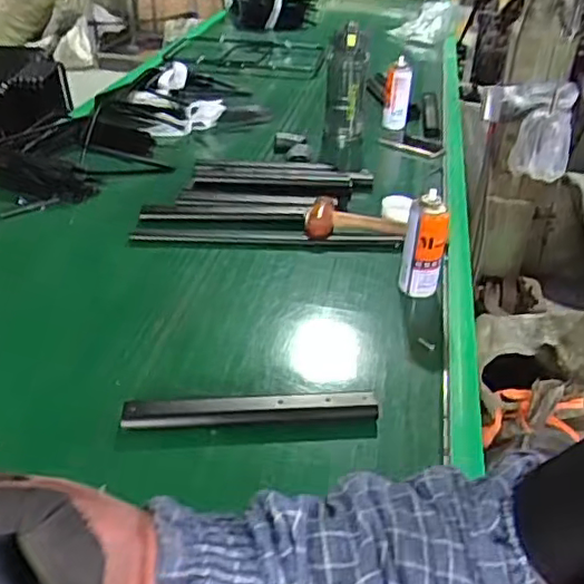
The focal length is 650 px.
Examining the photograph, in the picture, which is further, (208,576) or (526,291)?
(526,291)

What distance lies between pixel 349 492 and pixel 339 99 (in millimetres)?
1395

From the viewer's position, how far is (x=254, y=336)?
101.4cm

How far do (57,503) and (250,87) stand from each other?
6.001 ft

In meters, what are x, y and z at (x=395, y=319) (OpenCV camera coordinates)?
(0.172, 0.045, 1.091)

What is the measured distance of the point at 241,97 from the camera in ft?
6.241

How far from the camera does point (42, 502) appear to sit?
30.7cm

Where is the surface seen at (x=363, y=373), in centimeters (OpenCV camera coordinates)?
(11.0, 12.5, 100.4)

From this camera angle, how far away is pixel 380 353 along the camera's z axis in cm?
103.3

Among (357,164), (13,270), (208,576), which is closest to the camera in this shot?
(208,576)

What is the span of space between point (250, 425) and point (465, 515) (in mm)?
479

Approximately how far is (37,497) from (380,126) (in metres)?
1.611

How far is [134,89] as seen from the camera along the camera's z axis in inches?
72.65

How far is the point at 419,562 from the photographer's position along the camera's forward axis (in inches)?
14.41

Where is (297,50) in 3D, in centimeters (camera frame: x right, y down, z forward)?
(1.8, -88.0, 238.1)

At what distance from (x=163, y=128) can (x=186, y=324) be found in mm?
798

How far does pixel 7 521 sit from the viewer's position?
0.302 metres

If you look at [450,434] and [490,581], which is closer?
[490,581]

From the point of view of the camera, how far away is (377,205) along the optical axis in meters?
1.445

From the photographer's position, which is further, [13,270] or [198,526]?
[13,270]

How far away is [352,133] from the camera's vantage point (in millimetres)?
1712

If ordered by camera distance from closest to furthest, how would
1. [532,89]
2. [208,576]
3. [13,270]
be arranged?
[208,576]
[13,270]
[532,89]

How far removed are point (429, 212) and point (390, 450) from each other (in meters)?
0.399
